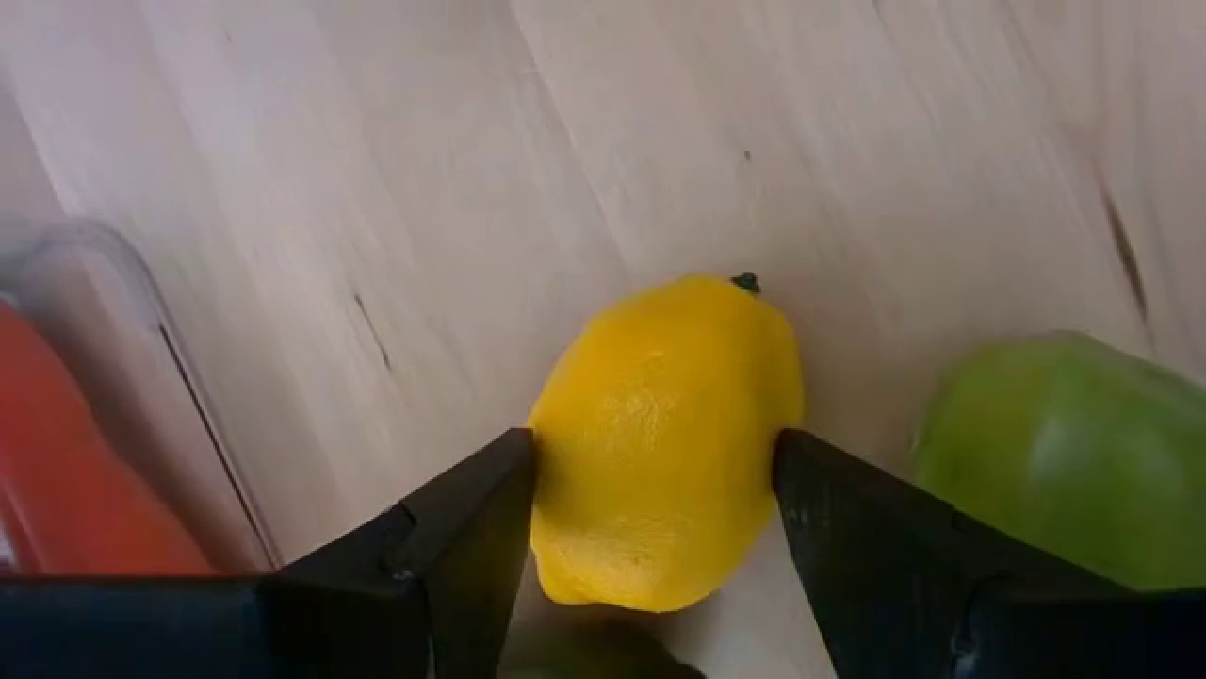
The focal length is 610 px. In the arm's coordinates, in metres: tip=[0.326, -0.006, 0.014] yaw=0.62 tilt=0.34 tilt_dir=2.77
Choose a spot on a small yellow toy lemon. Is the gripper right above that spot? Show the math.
Small yellow toy lemon: at (664, 438)
Spot straight below the gripper: (664, 452)
Gap right in the picture: about 0.001 m
Gap up in the picture: about 0.004 m
Picture right, in the arm's axes = (cos(yaw), sin(yaw)) = (cos(0.62), sin(0.62)) = (0.814, 0.581)
Picture up, in the arm's axes = (-sin(yaw), cos(yaw)) = (-0.581, 0.814)
Move = gap right * picture right + gap up * picture up = 0.001 * (0.814, 0.581) + 0.004 * (-0.581, 0.814) = (-0.002, 0.004) m
Goal = tip + move = (0.326, -0.006) + (-0.002, 0.004) = (0.324, -0.002) m
Distance to move = sqrt((-0.002)^2 + 0.004^2) = 0.004 m
Lined up (within 0.02 m)? 0.004 < 0.02, so yes
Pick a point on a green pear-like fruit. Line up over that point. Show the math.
Green pear-like fruit: at (1075, 453)
Spot straight below the gripper: (664, 452)
Gap right in the picture: about 0.059 m
Gap up in the picture: about 0.005 m
Picture right, in the arm's axes = (cos(yaw), sin(yaw)) = (cos(0.62), sin(0.62)) = (0.814, 0.581)
Picture up, in the arm's axes = (-sin(yaw), cos(yaw)) = (-0.581, 0.814)
Move = gap right * picture right + gap up * picture up = 0.059 * (0.814, 0.581) + 0.005 * (-0.581, 0.814) = (0.045, 0.038) m
Goal = tip + move = (0.326, -0.006) + (0.045, 0.038) = (0.371, 0.032) m
Distance to move = sqrt(0.045^2 + 0.038^2) = 0.059 m
Lined up before the move (within 0.02 m)? 0.059 >= 0.02, so no
